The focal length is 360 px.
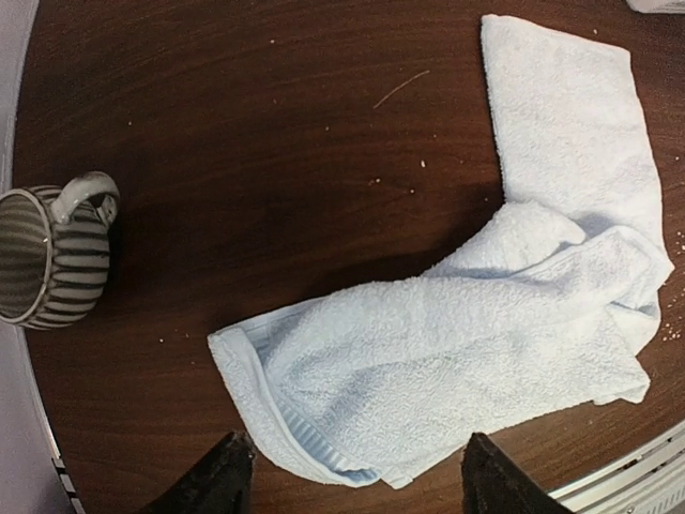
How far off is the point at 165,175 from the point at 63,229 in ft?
0.291

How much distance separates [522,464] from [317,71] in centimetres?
34.8

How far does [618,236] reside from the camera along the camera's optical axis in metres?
0.211

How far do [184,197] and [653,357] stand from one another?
16.62 inches

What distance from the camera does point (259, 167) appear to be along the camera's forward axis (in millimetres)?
238

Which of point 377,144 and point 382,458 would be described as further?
point 377,144

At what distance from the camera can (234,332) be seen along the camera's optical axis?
0.215m

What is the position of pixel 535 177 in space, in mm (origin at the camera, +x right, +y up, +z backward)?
(137, 68, -240)

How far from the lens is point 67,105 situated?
0.765ft

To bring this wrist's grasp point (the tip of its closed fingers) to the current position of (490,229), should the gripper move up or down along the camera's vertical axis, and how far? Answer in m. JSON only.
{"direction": "up", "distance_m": 0.077}

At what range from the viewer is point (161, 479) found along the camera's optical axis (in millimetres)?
234

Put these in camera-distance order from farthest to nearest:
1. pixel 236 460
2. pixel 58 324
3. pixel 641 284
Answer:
1. pixel 641 284
2. pixel 58 324
3. pixel 236 460

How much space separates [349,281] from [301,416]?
0.313 feet

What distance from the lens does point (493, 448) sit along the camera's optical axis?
79 mm

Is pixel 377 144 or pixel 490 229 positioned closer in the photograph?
pixel 490 229

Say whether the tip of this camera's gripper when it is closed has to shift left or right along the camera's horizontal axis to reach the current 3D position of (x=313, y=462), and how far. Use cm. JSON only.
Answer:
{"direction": "left", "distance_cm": 2.5}

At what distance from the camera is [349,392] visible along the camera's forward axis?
0.219m

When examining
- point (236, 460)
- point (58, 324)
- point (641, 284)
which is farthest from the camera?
point (641, 284)

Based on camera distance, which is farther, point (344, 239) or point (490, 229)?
point (344, 239)

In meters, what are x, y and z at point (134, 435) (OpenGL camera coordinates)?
(-0.176, -0.135, -0.234)

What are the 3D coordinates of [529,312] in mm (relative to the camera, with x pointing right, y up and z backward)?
(105, -26, -195)

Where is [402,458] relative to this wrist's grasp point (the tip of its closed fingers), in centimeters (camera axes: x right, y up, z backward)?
(3.2, -7.1, -11.8)

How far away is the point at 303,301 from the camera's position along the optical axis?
0.235 metres

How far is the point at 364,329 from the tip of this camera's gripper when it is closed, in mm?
125

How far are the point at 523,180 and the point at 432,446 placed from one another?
196 mm

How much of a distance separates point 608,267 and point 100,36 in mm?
467

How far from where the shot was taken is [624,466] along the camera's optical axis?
0.246 meters
